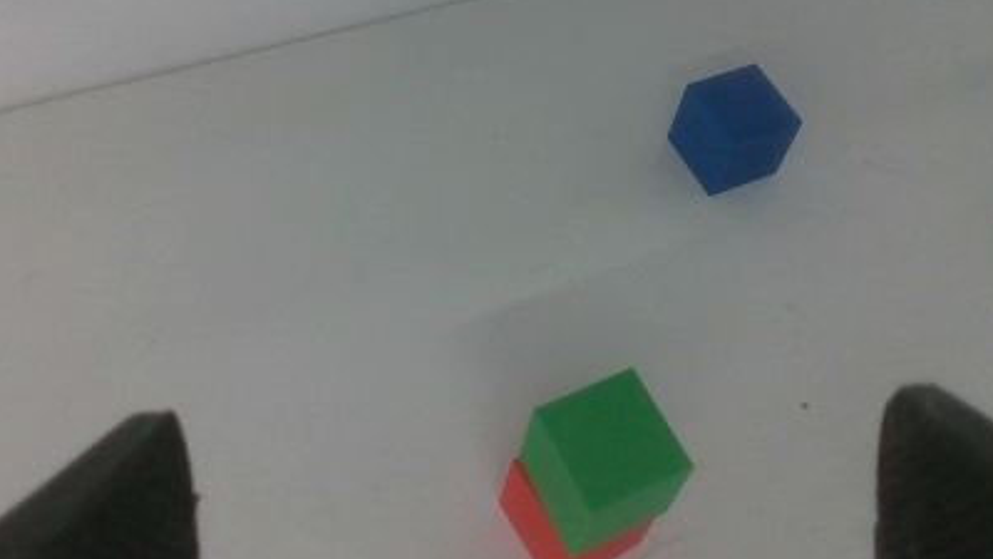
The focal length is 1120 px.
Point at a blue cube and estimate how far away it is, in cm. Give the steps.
Location: (733, 130)
Edges: (686, 163), (780, 93)
Span in the image = sqrt((780 - 686)**2 + (163 - 93)**2) = 117 px
Actual span ~ 7.0 cm
Distance from the camera = focal length * actual span / span in the image = 1120 * 7.0 / 117 = 67.0 cm
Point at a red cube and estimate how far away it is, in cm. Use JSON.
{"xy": [547, 530], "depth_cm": 50.4}
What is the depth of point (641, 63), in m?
0.777
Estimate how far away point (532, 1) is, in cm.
80.5
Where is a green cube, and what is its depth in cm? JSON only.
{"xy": [606, 443], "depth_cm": 46.2}
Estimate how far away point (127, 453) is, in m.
0.104
